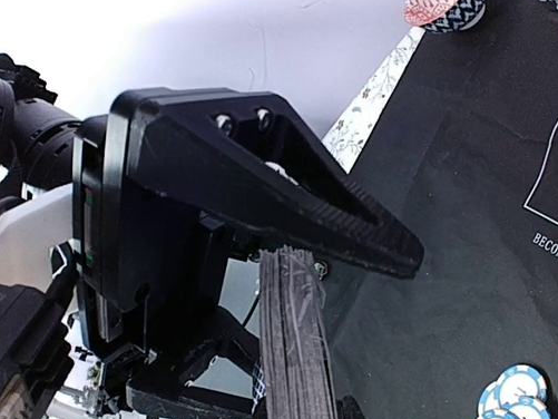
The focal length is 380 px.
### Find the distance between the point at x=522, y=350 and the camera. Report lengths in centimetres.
20.4 cm.

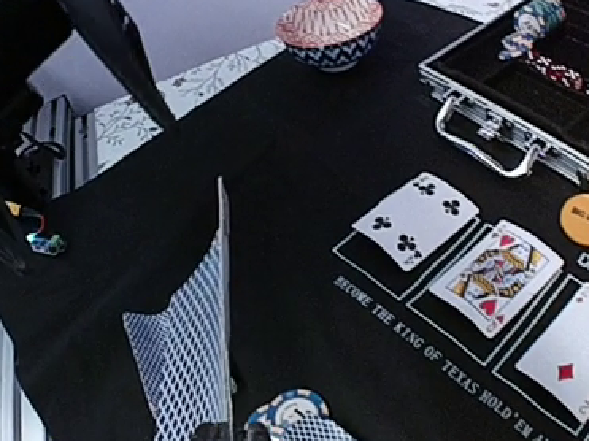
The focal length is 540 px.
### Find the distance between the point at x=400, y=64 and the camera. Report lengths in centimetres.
55.3 cm.

